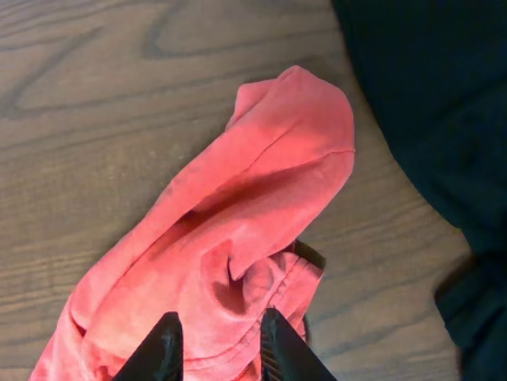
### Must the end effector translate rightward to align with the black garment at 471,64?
yep

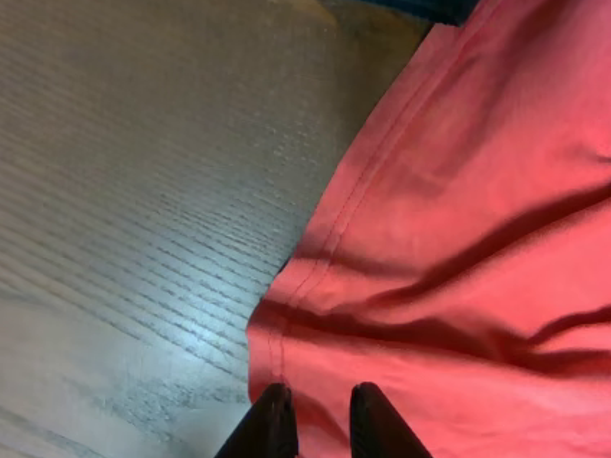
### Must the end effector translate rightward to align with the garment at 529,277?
yep

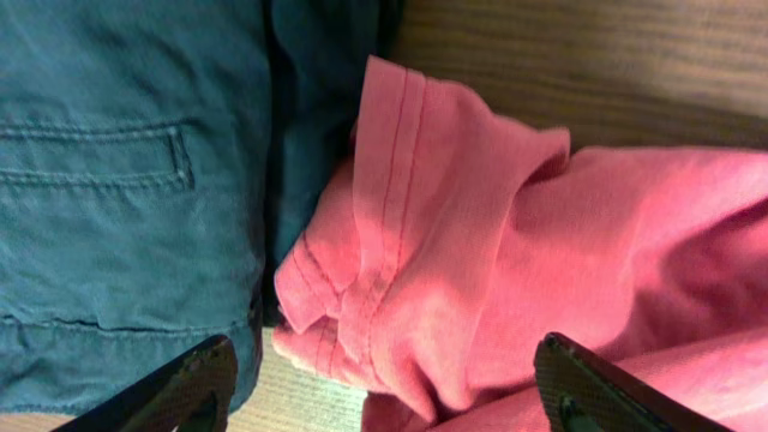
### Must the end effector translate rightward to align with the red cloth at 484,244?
yep

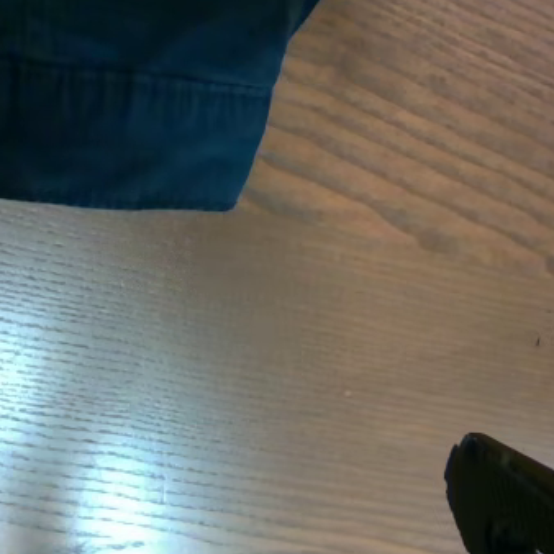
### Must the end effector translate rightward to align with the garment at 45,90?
nope

